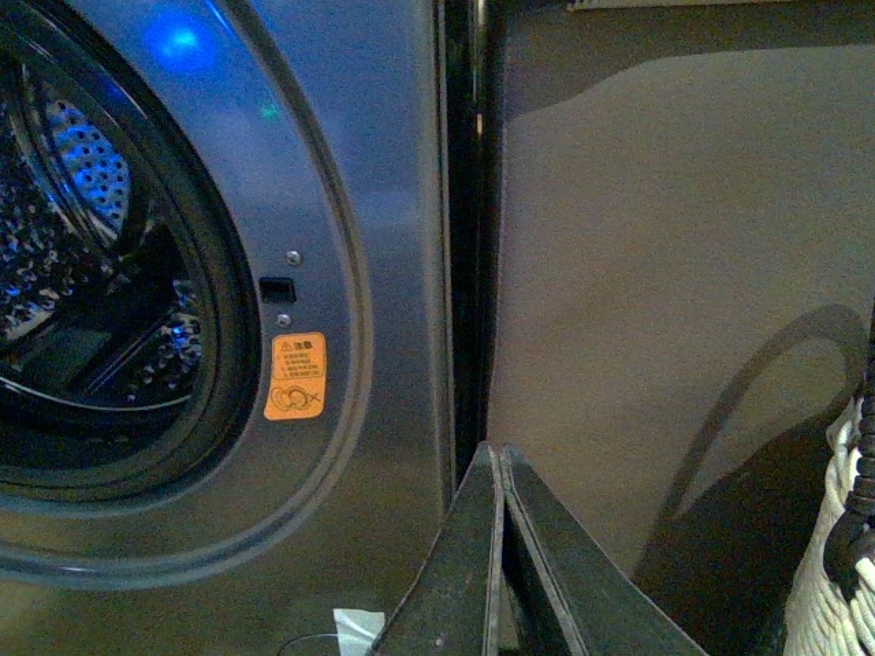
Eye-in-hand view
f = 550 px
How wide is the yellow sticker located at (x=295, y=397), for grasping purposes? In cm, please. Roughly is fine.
About 3 cm, judging by the image.
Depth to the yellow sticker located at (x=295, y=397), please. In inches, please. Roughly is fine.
Looks like 13 in.
